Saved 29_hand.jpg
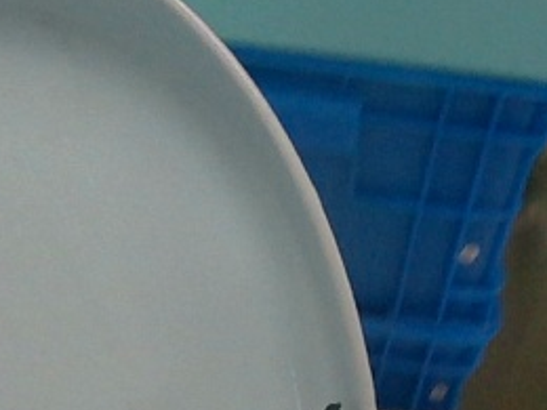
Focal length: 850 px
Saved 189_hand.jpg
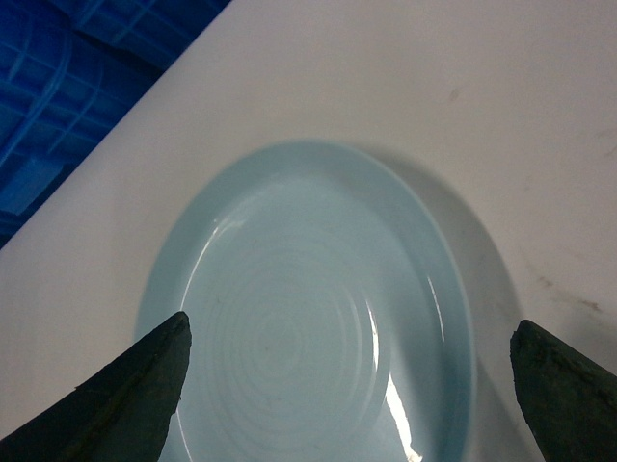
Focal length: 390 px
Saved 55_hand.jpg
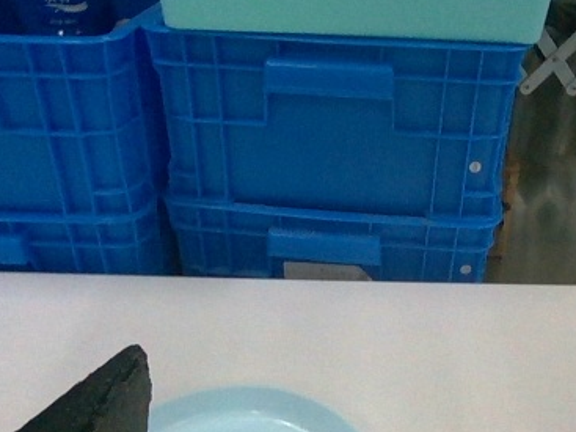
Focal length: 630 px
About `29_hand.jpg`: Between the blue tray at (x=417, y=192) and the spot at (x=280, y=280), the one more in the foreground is the spot at (x=280, y=280).
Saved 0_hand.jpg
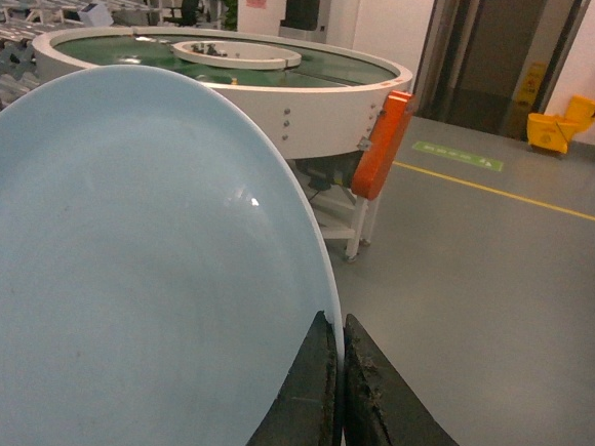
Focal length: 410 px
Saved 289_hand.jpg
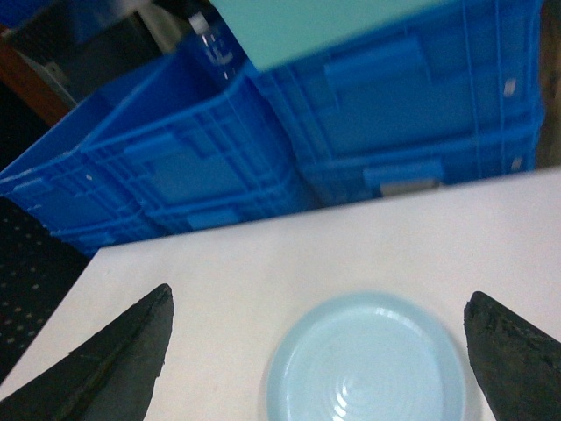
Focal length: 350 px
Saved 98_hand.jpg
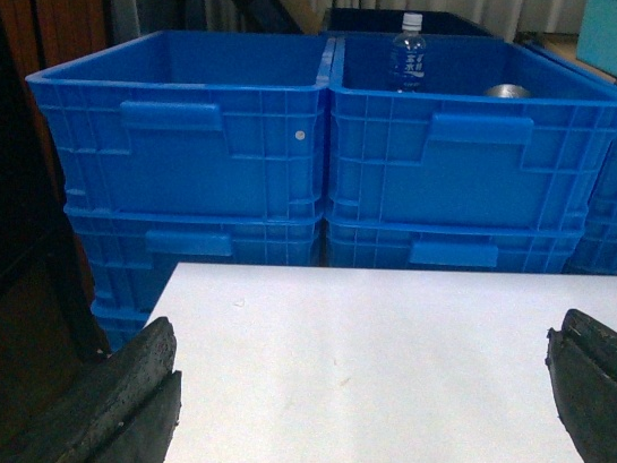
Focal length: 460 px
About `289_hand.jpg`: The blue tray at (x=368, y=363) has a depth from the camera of 14 inches.
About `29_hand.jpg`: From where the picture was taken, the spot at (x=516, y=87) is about 17 inches away.
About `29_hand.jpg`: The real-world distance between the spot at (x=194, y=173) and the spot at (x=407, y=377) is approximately 17 inches.
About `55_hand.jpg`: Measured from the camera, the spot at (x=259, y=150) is 22 inches away.
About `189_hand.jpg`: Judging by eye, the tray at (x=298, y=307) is 7 inches from the camera.
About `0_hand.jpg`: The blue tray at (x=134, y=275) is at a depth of 5 inches.
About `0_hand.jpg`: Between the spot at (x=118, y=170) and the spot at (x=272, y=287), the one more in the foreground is the spot at (x=272, y=287).
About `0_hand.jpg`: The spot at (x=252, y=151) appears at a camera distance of 5 inches.
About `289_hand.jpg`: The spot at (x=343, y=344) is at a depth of 15 inches.
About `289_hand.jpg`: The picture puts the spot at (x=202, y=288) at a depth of 21 inches.
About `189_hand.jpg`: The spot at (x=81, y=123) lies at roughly 14 inches from the camera.
